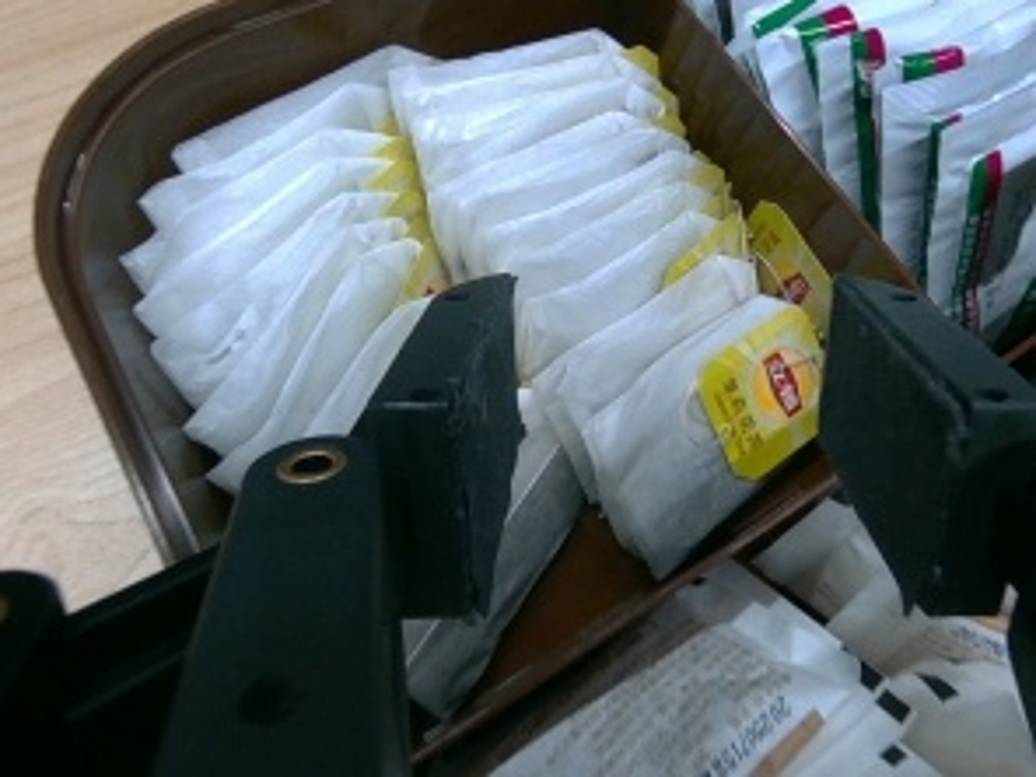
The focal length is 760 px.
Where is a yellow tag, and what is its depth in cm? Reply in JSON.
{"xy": [761, 376], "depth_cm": 15.7}
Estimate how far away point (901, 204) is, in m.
0.156
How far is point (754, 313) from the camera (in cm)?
15.8
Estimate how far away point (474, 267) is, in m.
0.153
